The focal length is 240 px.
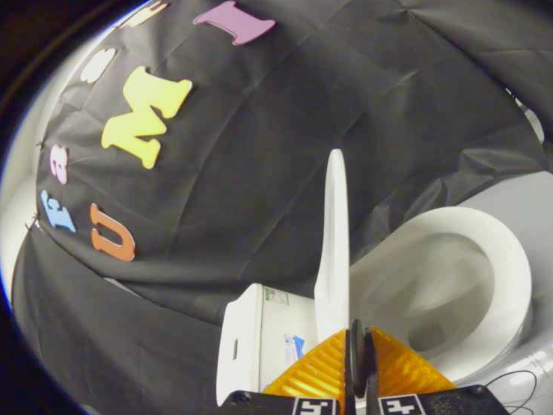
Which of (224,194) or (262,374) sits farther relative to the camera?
(224,194)

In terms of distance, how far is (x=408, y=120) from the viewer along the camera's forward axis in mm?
773

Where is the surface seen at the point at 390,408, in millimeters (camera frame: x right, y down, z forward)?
(31, 80, 47)

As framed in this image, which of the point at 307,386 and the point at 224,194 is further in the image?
the point at 224,194

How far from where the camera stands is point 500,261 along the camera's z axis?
0.213m

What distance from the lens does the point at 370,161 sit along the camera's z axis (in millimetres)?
913

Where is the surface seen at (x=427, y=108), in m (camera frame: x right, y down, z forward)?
(0.518, -0.459, 0.707)

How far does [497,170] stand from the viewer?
63.8 cm

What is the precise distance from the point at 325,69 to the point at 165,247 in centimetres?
109.7

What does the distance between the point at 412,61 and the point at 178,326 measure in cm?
178.6

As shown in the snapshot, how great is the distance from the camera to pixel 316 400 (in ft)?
0.199

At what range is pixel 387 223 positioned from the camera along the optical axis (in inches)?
41.30

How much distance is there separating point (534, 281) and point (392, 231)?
2.429 feet

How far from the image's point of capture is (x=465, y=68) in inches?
19.91

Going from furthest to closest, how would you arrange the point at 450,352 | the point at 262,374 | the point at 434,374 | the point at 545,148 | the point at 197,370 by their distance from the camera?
1. the point at 197,370
2. the point at 545,148
3. the point at 262,374
4. the point at 450,352
5. the point at 434,374

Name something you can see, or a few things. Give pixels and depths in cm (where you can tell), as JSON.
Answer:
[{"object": "white tank", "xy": [256, 337], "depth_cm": 42.8}, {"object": "white seat ring", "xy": [517, 270]}, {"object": "open bowl", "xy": [447, 297]}, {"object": "white toilet lid", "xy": [335, 246]}]

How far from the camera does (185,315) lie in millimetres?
1238

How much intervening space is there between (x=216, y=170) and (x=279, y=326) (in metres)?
0.680
